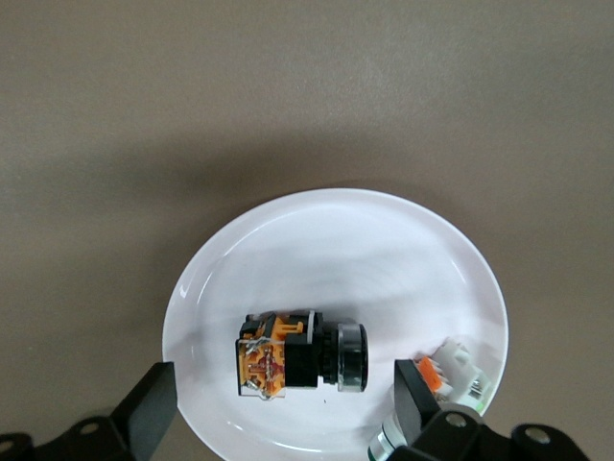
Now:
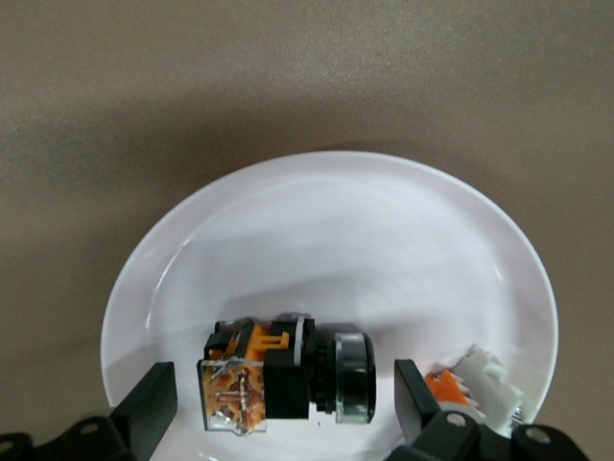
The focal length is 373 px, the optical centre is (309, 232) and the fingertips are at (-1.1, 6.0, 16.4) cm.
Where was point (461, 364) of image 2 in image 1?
[438, 352]
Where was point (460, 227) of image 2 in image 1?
[433, 245]
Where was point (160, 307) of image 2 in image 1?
[205, 303]
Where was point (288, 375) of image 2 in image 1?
[302, 351]
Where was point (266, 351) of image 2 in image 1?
[286, 334]
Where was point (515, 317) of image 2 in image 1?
[478, 316]
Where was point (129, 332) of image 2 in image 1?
[182, 322]
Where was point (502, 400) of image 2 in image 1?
[465, 375]
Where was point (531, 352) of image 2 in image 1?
[489, 342]
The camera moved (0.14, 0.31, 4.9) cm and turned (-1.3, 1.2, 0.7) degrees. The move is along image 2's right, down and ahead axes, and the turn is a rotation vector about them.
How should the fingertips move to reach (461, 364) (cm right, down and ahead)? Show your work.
Match in image 1: (438, 352)
Lens distortion: small
Corrected for the turn = (438, 352) rotated by (1.3, -1.2, -0.7) degrees = (430, 340)
Parallax in x = 430 - 461 = -31 px
Pixels from centre = 430 - 309 = 121 px
Depth = (focal length · move right - pixels from centre · move ahead) / parallax = (373 · 0.14 - 121 · 4.9) / (-31) = (52.22 - 592.9) / (-31) = -540.68 / (-31) = 17.4 cm
Right of the camera = (x - centre x) · depth / focal length = (461 - 309) · 17.4 / 373 = 7.1 cm
Down from the camera = (y - centre y) · depth / focal length = (364 - 232) · 17.4 / 373 = 6.2 cm
From the fingertips = (right, down, depth) - fingertips = (7.1, 6.2, 17.4) - (-1.1, 6.0, 16.4) = (8.2, 0.2, 1.0) cm
Between the fingers? no
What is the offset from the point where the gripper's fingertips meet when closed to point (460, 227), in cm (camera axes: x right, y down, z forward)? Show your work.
Match in image 1: (433, 245)
Lens distortion: small
Corrected for the turn = (433, 245) rotated by (1.3, -1.2, -0.7) degrees = (424, 235)
Parallax in x = 424 - 460 = -36 px
Pixels from centre = 424 - 309 = 115 px
Depth = (focal length · move right - pixels from centre · move ahead) / parallax = (373 · 0.14 - 115 · 4.9) / (-36) = (52.22 - 563.5) / (-36) = -511.28 / (-36) = 14.2 cm
Right of the camera = (x - centre x) · depth / focal length = (460 - 309) · 14.2 / 373 = 5.7 cm
Down from the camera = (y - centre y) · depth / focal length = (227 - 232) · 14.2 / 373 = -0.2 cm
From the fingertips = (right, down, depth) - fingertips = (5.7, -0.2, 14.2) - (-1.1, 6.0, 16.4) = (6.8, -6.2, -2.2) cm
Between the fingers? no
